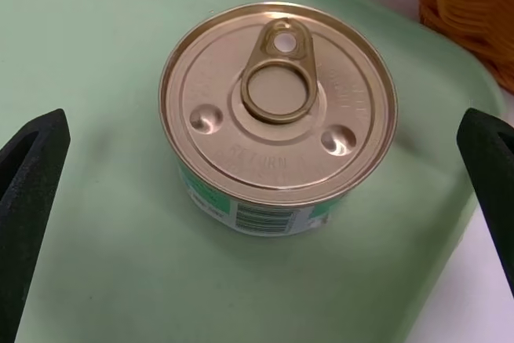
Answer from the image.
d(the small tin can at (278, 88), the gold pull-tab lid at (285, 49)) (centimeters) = 1.3
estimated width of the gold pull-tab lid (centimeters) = 2.0
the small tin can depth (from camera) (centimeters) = 14.2
